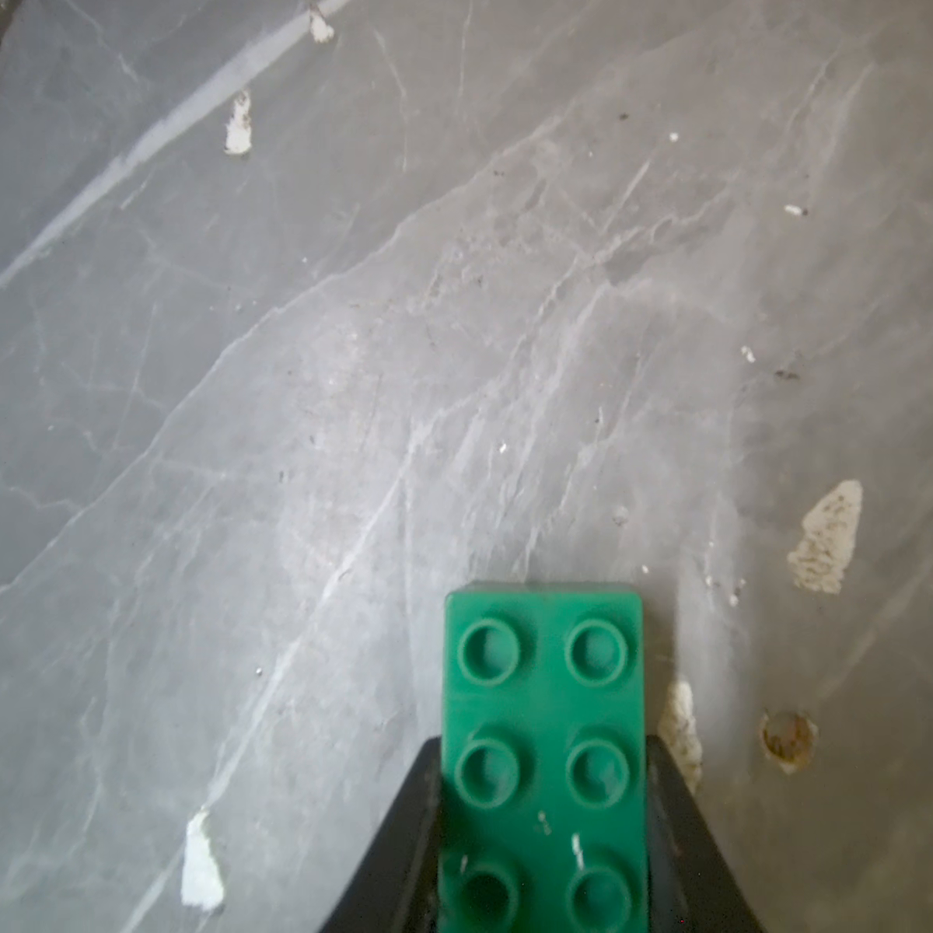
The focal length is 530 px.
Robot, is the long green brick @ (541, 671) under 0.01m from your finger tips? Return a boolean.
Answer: false
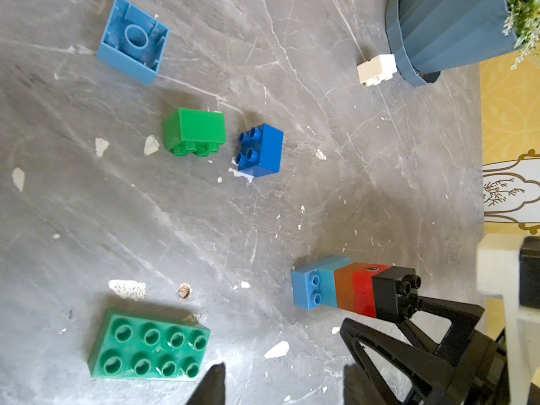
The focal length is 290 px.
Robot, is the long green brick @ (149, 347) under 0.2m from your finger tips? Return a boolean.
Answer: true
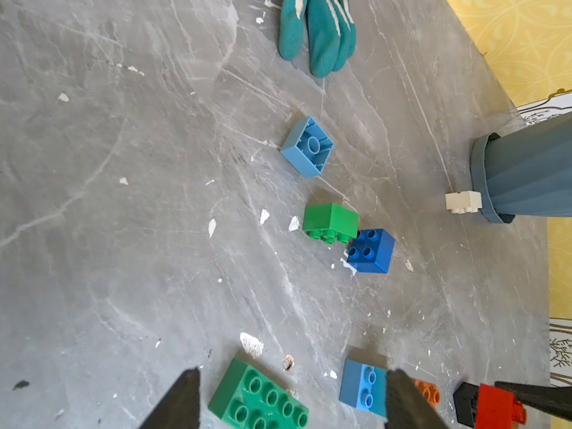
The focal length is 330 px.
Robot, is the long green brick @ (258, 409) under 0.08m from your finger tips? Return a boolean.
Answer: false
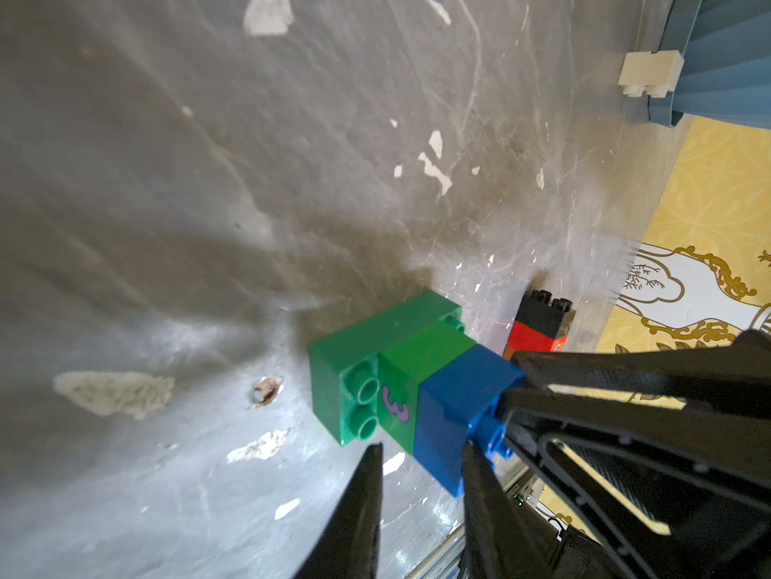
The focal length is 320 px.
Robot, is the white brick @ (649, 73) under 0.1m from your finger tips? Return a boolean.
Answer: false
